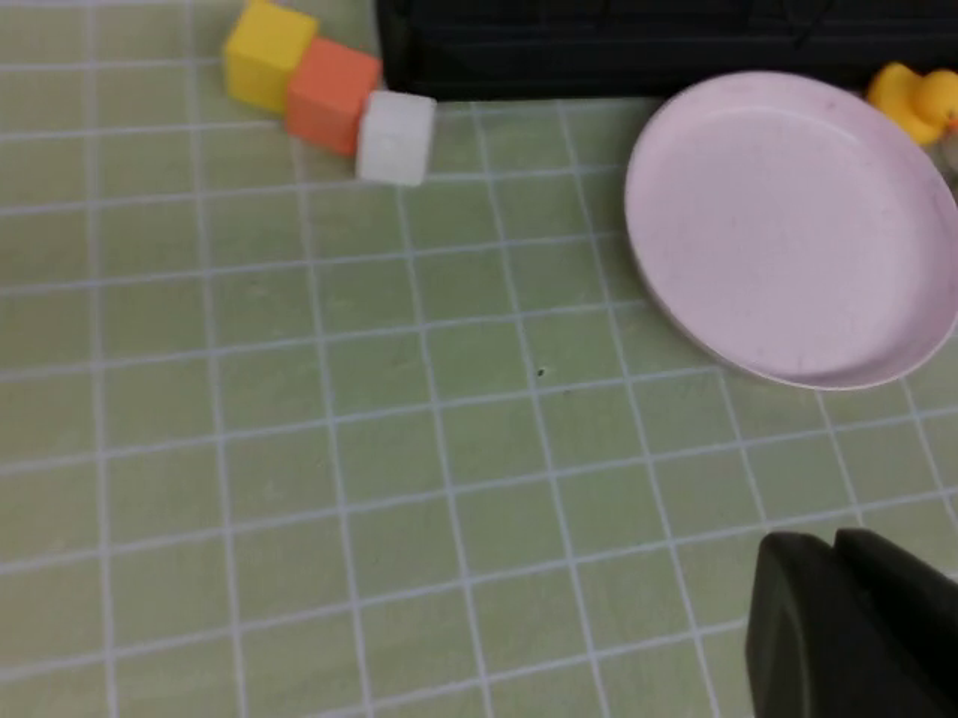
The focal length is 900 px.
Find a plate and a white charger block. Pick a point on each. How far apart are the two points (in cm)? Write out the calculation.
Plate: pixel (794, 225), depth ≈ 49.0 cm
White charger block: pixel (397, 120), depth ≈ 43.3 cm
Offset in the image plane ≈ 21.3 cm
Depth offset = 49.0 - 43.3 = 5.7 cm
Total distance = √(offset in the image plane² + depth offset²) = √(21.3² + 5.7²) = 22.0 cm
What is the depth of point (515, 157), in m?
0.477
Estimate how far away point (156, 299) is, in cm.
41.7
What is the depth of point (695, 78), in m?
0.504
